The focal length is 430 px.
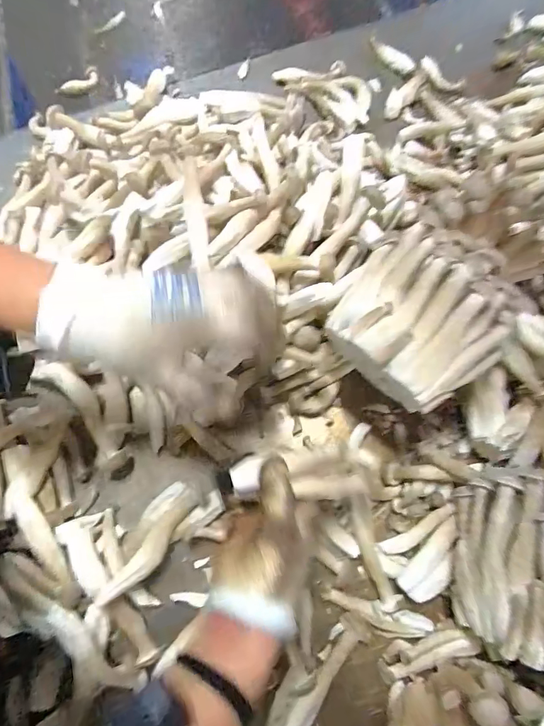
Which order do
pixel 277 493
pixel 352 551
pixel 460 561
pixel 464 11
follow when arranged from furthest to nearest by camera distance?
1. pixel 464 11
2. pixel 352 551
3. pixel 460 561
4. pixel 277 493

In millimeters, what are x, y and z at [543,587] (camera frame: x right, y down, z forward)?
(198, 163, 310)

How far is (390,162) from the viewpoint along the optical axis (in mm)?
521

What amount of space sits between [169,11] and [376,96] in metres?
0.563

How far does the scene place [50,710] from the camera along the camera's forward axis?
37.5cm

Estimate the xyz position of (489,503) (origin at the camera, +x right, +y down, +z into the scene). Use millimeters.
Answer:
(186, 120, 364)

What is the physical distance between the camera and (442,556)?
15.10 inches

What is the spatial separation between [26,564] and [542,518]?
444mm

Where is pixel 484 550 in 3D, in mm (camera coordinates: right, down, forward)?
(173, 153, 348)

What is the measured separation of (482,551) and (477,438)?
98 millimetres

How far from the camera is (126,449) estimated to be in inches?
17.47

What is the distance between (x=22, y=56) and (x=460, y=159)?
117.1 cm

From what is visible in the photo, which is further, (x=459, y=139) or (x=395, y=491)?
(x=459, y=139)

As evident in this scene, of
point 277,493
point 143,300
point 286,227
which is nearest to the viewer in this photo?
point 143,300

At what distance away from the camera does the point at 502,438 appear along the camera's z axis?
391 millimetres

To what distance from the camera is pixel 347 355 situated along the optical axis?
17.25 inches

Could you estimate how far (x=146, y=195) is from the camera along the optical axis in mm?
438

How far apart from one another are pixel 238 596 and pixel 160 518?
0.137 meters

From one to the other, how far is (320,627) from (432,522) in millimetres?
141

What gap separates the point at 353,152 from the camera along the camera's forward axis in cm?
47.2

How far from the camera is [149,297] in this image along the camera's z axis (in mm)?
278

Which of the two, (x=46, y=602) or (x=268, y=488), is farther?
(x=46, y=602)

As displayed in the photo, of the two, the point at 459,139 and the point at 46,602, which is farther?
the point at 459,139
